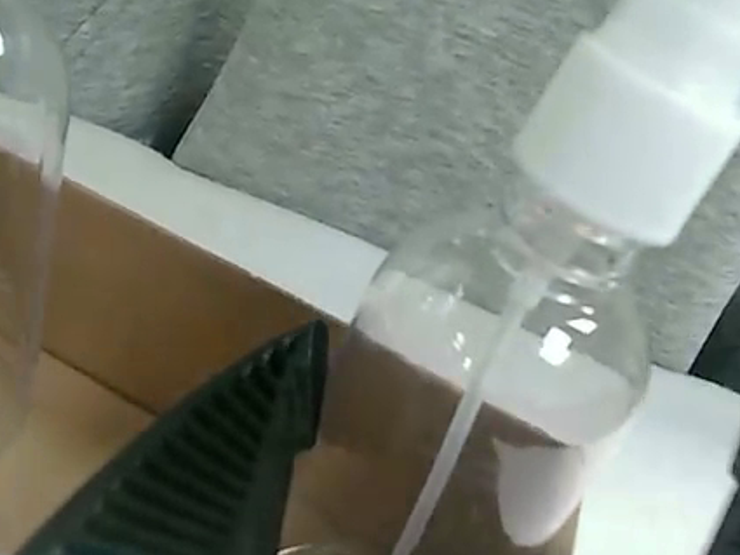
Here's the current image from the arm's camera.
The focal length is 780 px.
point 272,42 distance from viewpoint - 10.9 in
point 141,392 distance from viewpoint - 8.2 in
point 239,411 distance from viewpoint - 4.2 in
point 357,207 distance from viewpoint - 12.0 in
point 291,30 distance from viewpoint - 10.7 in
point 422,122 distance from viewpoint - 10.9 in
